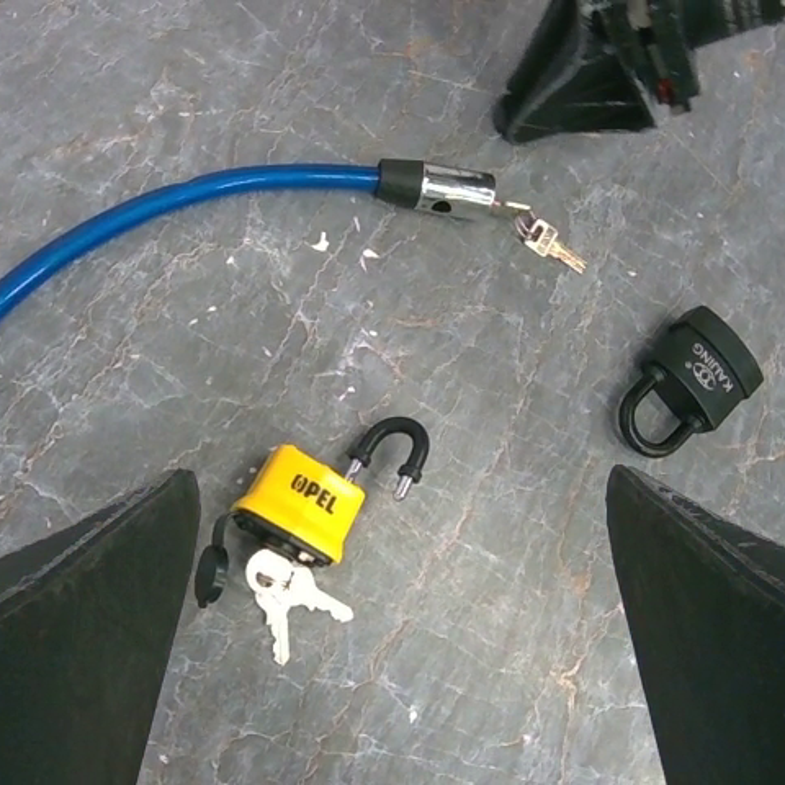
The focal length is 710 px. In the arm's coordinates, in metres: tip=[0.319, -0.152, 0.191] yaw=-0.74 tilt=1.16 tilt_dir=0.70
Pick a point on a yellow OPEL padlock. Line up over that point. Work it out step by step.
Yellow OPEL padlock: at (298, 506)
Spot straight below the gripper: (298, 533)
Offset right in the image ≈ 0.001 m
Offset up in the image ≈ 0.011 m
Image right, in the arm's axes = (cos(yaw), sin(yaw)) = (cos(-0.74), sin(-0.74)) = (0.738, -0.674)
Image up, in the arm's axes = (-sin(yaw), cos(yaw)) = (0.674, 0.738)
Move = offset right × image right + offset up × image up = 0.001 × (0.738, -0.674) + 0.011 × (0.674, 0.738) = (0.008, 0.007) m
Target = tip + move = (0.319, -0.152) + (0.008, 0.007) = (0.327, -0.145) m
Length of the move = √(0.008² + 0.007²) = 0.011 m
Lined up before moving (within 0.02 m)? 0.011 < 0.02, so yes
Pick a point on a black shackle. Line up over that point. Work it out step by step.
Black shackle: at (390, 426)
Spot straight below the gripper: (298, 533)
Offset right in the image ≈ 0.044 m
Offset up in the image ≈ 0.051 m
Image right, in the arm's axes = (cos(yaw), sin(yaw)) = (cos(-0.74), sin(-0.74)) = (0.738, -0.674)
Image up, in the arm's axes = (-sin(yaw), cos(yaw)) = (0.674, 0.738)
Move = offset right × image right + offset up × image up = 0.044 × (0.738, -0.674) + 0.051 × (0.674, 0.738) = (0.067, 0.008) m
Target = tip + move = (0.319, -0.152) + (0.067, 0.008) = (0.386, -0.144) m
Length of the move = √(0.067² + 0.008²) = 0.067 m
Lined up before moving (within 0.02 m)? 0.067 ≥ 0.02, so no
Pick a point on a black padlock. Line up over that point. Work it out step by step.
Black padlock: at (702, 375)
Spot straight below the gripper: (298, 533)
Offset right in the image ≈ 0.216 m
Offset up in the image ≈ 0.086 m
Image right, in the arm's axes = (cos(yaw), sin(yaw)) = (cos(-0.74), sin(-0.74)) = (0.738, -0.674)
Image up, in the arm's axes = (-sin(yaw), cos(yaw)) = (0.674, 0.738)
Move = offset right × image right + offset up × image up = 0.216 × (0.738, -0.674) + 0.086 × (0.674, 0.738) = (0.217, -0.082) m
Target = tip + move = (0.319, -0.152) + (0.217, -0.082) = (0.536, -0.234) m
Length of the move = √(0.217² + (-0.082)²) = 0.232 m
Lined up before moving (within 0.02 m)? 0.232 ≥ 0.02, so no
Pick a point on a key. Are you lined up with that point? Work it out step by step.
Key: at (533, 229)
Spot straight below the gripper: (298, 533)
Offset right in the image ≈ 0.129 m
Offset up in the image ≈ 0.170 m
Image right, in the arm's axes = (cos(yaw), sin(yaw)) = (cos(-0.74), sin(-0.74)) = (0.738, -0.674)
Image up, in the arm's axes = (-sin(yaw), cos(yaw)) = (0.674, 0.738)
Move = offset right × image right + offset up × image up = 0.129 × (0.738, -0.674) + 0.170 × (0.674, 0.738) = (0.210, 0.039) m
Target = tip + move = (0.319, -0.152) + (0.210, 0.039) = (0.529, -0.113) m
Length of the move = √(0.210² + 0.039²) = 0.214 m
Lined up (within 0.02 m)? 0.214 ≥ 0.02, so no
